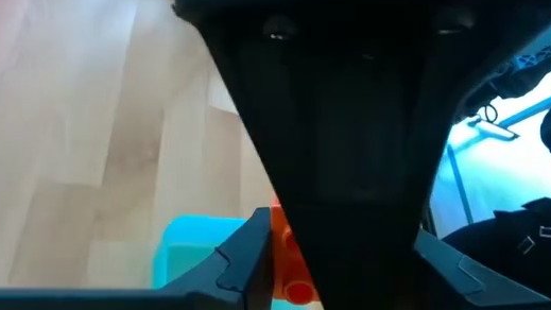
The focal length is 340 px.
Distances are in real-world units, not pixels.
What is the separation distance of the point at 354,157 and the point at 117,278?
1.001ft

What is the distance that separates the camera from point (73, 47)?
1.226 feet

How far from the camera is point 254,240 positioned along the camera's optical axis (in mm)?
80

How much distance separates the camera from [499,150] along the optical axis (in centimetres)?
205.9

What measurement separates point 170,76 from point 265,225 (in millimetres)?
374

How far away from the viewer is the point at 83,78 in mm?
365

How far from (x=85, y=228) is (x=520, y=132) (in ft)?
7.799

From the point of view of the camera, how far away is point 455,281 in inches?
2.30

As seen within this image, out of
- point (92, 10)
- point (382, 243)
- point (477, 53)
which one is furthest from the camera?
point (92, 10)

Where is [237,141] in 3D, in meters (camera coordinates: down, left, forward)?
(-0.016, 0.047, 0.438)

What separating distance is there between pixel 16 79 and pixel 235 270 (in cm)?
36.1

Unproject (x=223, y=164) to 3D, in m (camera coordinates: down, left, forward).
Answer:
(0.011, 0.061, 0.413)

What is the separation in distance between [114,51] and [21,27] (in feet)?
0.268

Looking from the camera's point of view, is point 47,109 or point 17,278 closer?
point 17,278

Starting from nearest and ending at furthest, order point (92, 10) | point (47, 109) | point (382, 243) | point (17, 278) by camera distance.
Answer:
point (382, 243)
point (17, 278)
point (47, 109)
point (92, 10)

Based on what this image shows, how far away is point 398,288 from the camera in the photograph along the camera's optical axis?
78mm

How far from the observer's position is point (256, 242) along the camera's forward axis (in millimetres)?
79

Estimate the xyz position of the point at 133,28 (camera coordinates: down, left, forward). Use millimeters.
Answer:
(-152, 170, 426)

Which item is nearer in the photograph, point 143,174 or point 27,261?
point 27,261

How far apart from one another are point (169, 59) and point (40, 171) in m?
0.197

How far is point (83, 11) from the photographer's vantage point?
15.66 inches

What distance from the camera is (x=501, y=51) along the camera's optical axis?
4.7 cm
